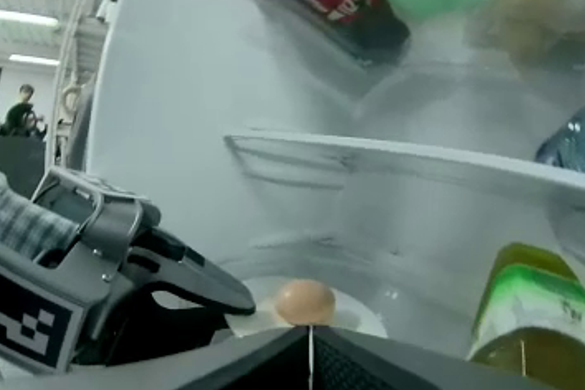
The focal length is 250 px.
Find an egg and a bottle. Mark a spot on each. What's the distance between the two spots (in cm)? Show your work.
Egg: at (301, 303), depth ≈ 21.3 cm
Bottle: at (346, 4), depth ≈ 27.5 cm
Offset across the image ≈ 36.1 cm
Depth offset = 27.5 - 21.3 = 6.2 cm
Distance = √(offset across the image² + depth offset²) = √(36.1² + 6.2²) = 36.6 cm
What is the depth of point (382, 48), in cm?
38.9
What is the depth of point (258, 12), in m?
0.272
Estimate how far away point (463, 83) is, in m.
0.350
